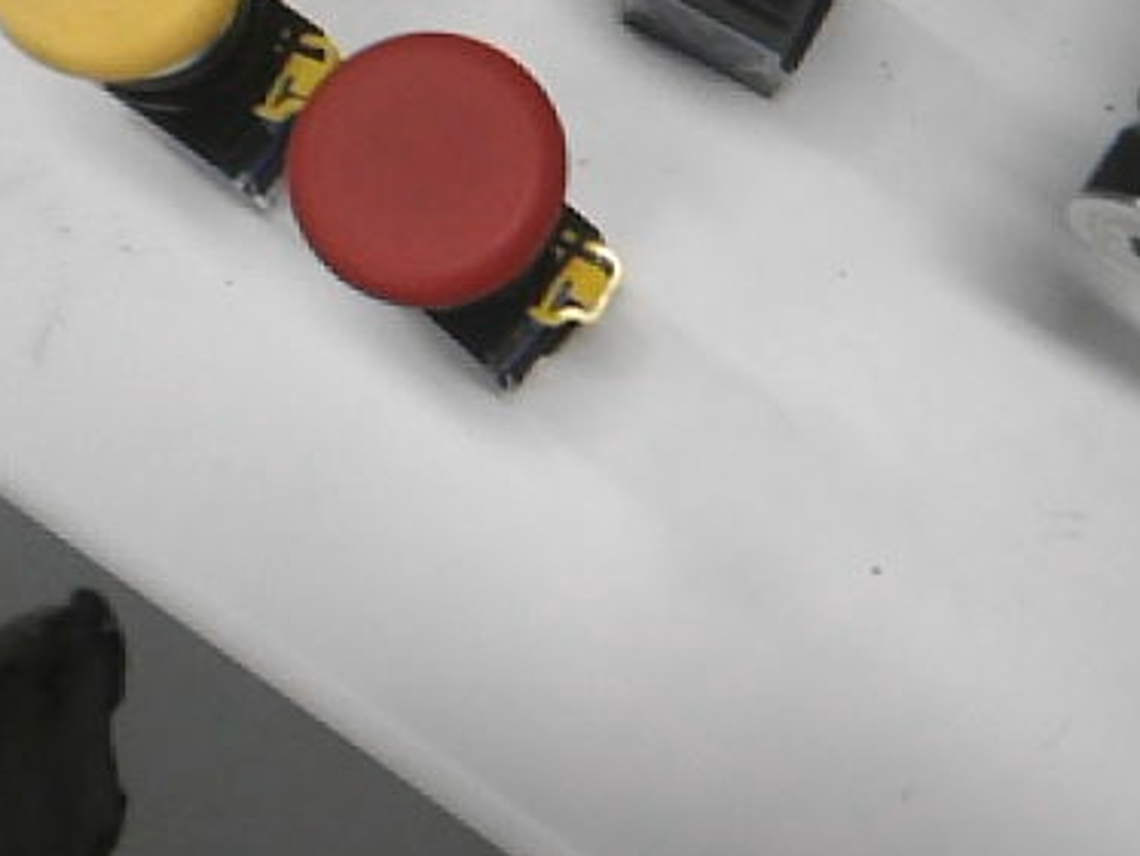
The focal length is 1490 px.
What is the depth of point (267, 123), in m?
0.244
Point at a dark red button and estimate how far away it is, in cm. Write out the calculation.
Pixel: (429, 151)
Edge pixels: (288, 171), (563, 171)
Apparent size = 563 − 288 = 275 px
True size ≈ 3.7 cm
Distance = focal length × true size / apparent size = 1490 × 3.7 / 275 = 20.0 cm
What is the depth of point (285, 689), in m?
0.263
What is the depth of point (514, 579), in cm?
26.5
